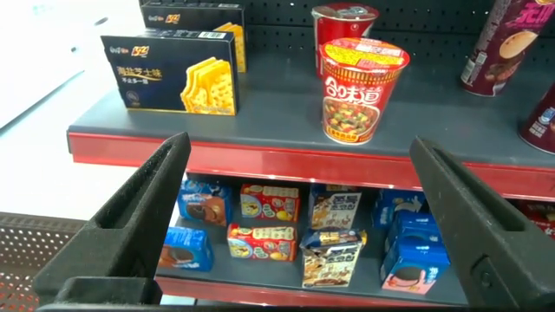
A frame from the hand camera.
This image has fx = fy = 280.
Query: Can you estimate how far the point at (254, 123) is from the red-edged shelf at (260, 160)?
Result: approx. 0.053 m
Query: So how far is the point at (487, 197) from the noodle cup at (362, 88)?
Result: approx. 0.211 m
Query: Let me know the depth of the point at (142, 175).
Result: approx. 0.099 m
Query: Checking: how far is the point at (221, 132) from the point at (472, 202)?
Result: approx. 0.297 m
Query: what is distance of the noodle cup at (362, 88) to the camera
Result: approx. 0.286 m
